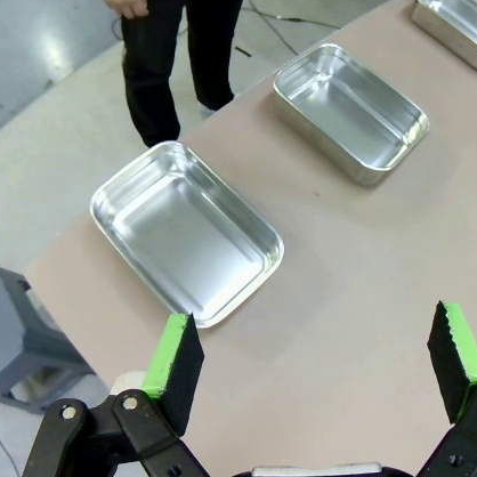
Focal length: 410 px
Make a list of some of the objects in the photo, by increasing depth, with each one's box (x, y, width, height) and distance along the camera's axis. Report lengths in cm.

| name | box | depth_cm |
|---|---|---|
| rectangular metal tray | [91, 142, 192, 186] | 43.7 |
| rectangular metal tray | [274, 43, 155, 142] | 53.8 |

